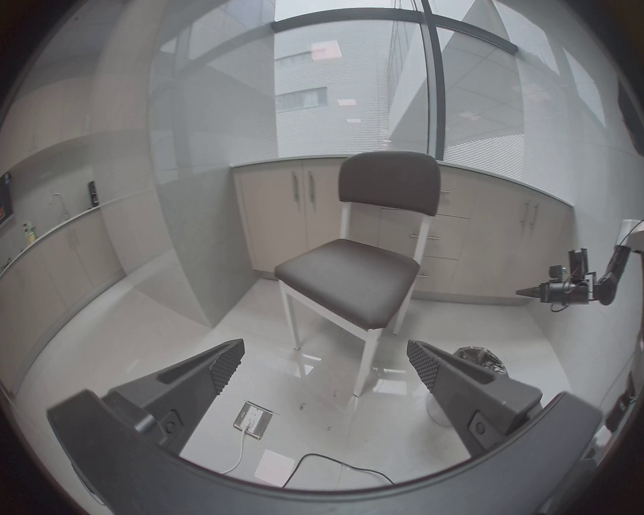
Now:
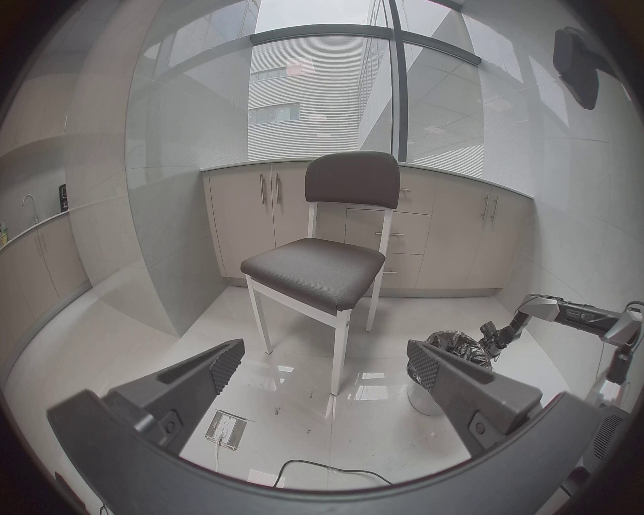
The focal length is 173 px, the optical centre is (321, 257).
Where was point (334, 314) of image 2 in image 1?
[366, 330]
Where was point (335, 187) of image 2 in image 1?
[371, 188]
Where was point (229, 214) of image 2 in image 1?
[261, 211]
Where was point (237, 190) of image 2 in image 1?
[269, 187]
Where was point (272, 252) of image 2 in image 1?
[306, 258]
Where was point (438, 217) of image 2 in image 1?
[477, 221]
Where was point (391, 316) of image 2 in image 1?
[419, 320]
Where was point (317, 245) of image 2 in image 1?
[350, 250]
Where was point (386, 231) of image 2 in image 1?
[423, 238]
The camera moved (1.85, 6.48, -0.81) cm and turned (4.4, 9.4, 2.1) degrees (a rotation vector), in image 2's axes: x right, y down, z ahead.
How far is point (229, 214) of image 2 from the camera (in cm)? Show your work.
In image 1: (261, 211)
Lens distortion: too large to triangulate
Estimated depth ≈ 87.9 cm
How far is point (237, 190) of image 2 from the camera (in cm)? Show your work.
In image 1: (269, 187)
Lens distortion: too large to triangulate
Estimated depth ≈ 82.1 cm
